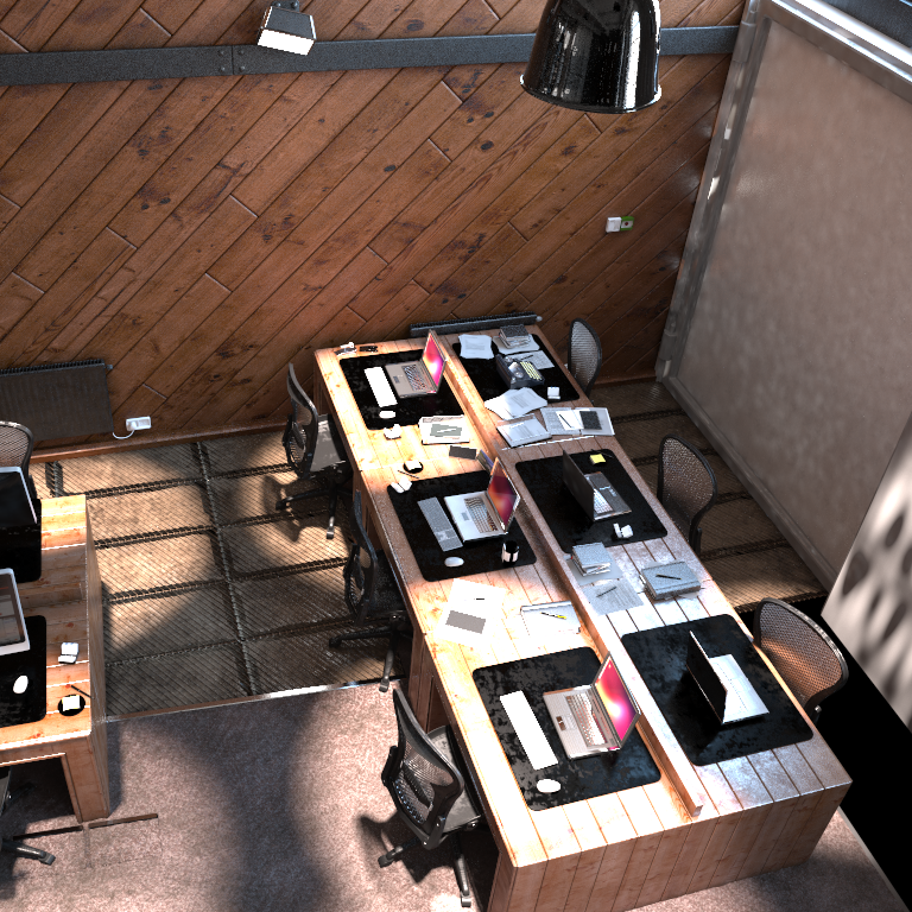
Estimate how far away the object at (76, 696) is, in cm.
512.9
